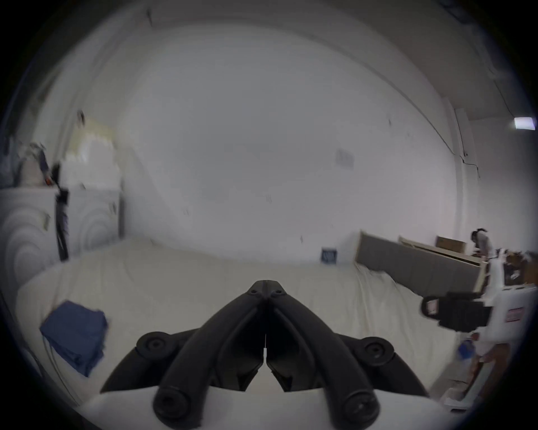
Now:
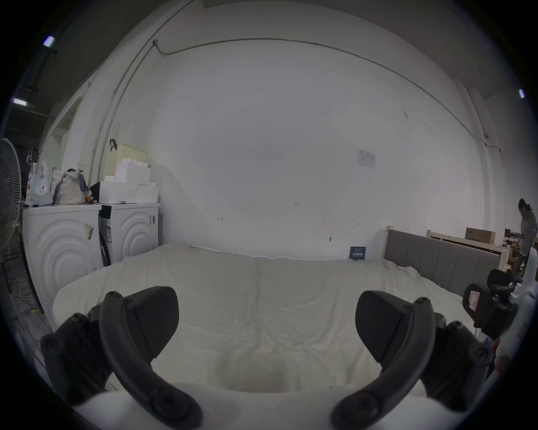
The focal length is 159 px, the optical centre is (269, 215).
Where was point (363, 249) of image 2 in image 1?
[335, 252]
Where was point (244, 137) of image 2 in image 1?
[220, 124]
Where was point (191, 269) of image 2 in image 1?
[150, 269]
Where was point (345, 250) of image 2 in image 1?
[316, 251]
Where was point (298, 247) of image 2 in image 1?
[268, 247]
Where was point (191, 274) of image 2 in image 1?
[149, 274]
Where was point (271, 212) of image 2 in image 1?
[241, 207]
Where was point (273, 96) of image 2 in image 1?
[257, 85]
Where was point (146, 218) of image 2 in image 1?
[107, 205]
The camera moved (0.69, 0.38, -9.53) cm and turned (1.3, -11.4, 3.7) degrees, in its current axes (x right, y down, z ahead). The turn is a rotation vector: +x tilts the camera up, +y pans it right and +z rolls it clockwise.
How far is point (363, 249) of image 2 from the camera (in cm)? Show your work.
In image 1: (335, 252)
Lens distortion: too large to triangulate
Estimated depth: about 134.4 cm
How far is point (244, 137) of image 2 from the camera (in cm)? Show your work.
In image 1: (220, 124)
Lens distortion: too large to triangulate
Estimated depth: about 130.5 cm
